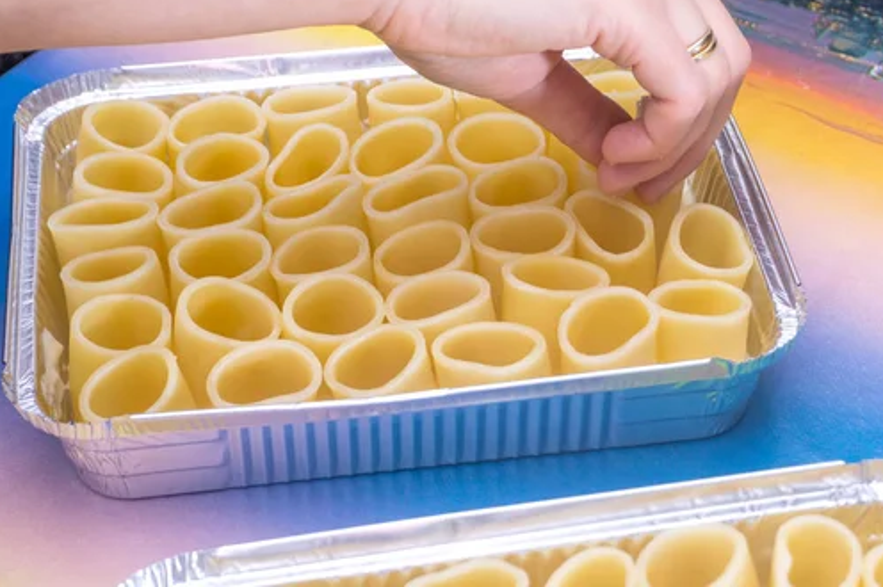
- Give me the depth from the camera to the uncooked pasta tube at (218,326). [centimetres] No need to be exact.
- 54 cm
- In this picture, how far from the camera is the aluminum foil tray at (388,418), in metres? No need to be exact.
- 0.49 m
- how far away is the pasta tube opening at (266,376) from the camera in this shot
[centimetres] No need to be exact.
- 52 cm
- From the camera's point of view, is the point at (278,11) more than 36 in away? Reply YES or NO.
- NO
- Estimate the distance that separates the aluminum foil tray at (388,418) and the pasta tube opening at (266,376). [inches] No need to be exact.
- 2 in
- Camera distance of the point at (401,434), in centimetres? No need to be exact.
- 50 cm
